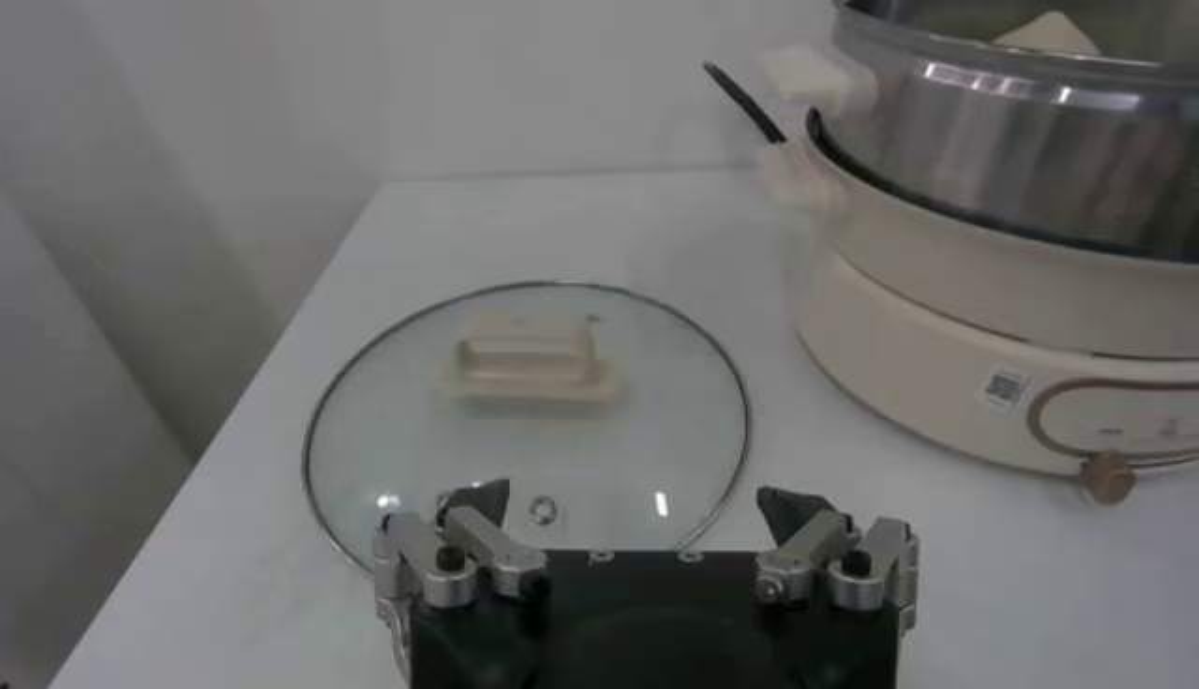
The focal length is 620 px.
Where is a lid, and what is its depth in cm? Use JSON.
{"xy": [555, 386], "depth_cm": 37.9}
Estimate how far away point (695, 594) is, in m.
0.146
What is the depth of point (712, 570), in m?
0.154
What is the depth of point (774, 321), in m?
0.471
